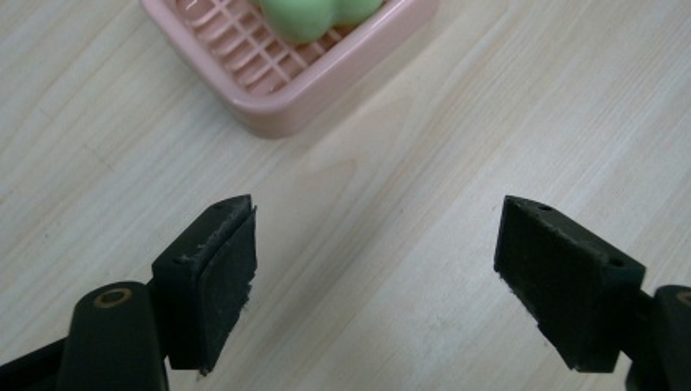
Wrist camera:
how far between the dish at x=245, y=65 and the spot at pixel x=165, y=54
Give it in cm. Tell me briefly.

Just about 4.7cm.

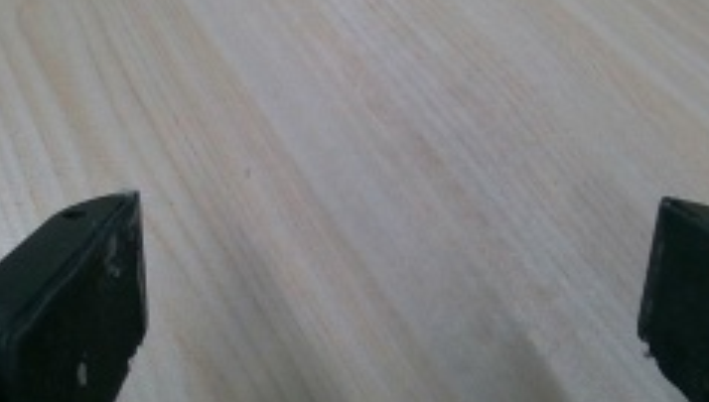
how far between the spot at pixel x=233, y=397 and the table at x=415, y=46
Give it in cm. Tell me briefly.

Just about 9.0cm.

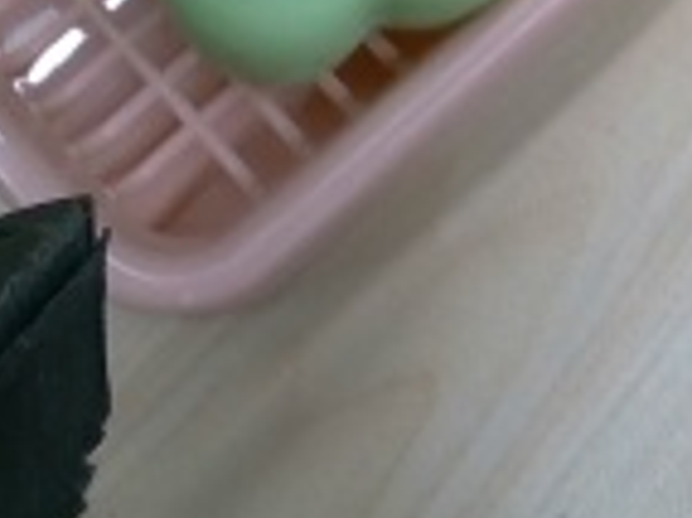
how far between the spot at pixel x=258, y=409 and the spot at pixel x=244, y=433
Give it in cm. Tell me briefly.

Just about 0.5cm.

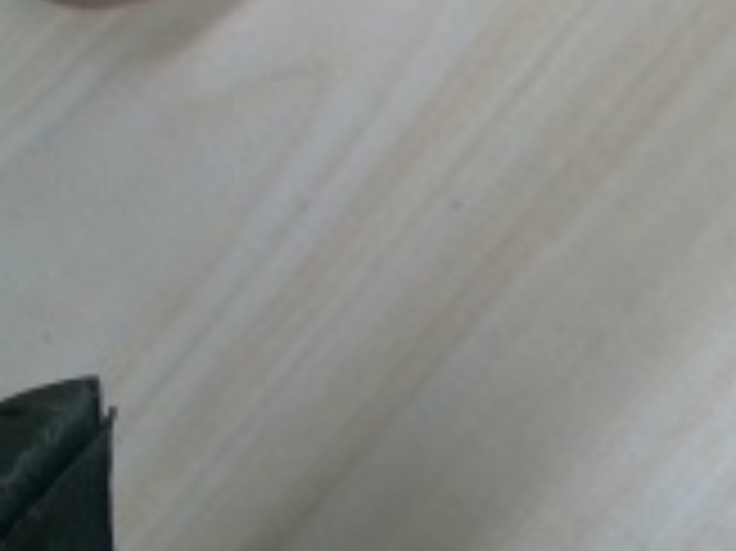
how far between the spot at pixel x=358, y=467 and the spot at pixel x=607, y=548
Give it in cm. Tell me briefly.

Just about 4.3cm.

